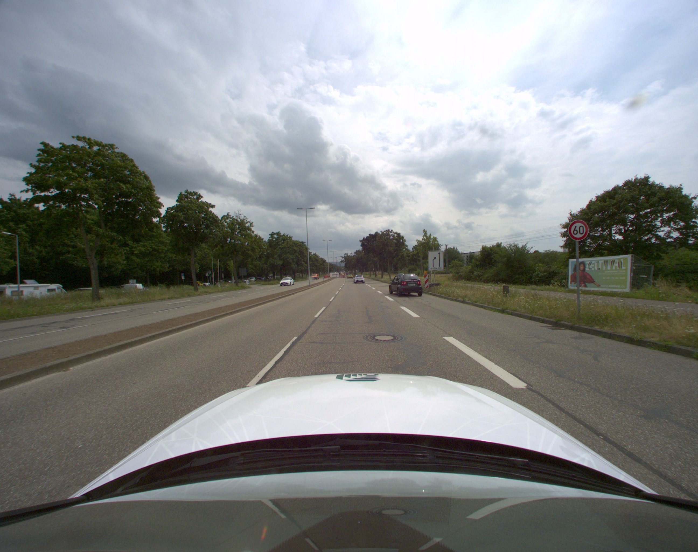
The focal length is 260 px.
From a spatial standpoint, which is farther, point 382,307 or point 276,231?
point 276,231

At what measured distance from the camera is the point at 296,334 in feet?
22.7

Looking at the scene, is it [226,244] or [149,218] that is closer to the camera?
[149,218]

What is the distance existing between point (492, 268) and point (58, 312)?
158ft

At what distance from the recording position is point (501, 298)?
11190 millimetres

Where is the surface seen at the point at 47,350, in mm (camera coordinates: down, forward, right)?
(1536, 5333, -6255)

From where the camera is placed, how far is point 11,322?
12.9 metres

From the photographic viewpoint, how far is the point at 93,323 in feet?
34.9

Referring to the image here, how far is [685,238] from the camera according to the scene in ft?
82.6

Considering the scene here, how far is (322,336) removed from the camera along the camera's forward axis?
22.3ft

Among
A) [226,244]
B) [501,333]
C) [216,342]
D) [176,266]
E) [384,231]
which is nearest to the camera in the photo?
[216,342]

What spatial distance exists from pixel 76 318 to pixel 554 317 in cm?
2070

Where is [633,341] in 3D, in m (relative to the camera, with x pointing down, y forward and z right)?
(1.45, 5.73, 6.14)

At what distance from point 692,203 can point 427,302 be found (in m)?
30.9

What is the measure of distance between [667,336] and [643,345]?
509mm

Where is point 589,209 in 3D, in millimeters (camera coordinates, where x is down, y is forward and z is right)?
(-7238, 29466, 26569)

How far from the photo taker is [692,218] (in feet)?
84.0

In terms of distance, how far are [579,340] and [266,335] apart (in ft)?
25.1

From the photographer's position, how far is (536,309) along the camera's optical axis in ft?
30.2

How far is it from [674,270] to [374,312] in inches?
1274

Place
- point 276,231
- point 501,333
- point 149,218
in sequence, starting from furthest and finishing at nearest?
point 276,231 → point 149,218 → point 501,333

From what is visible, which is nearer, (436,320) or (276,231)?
(436,320)

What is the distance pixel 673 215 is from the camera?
25.2 metres
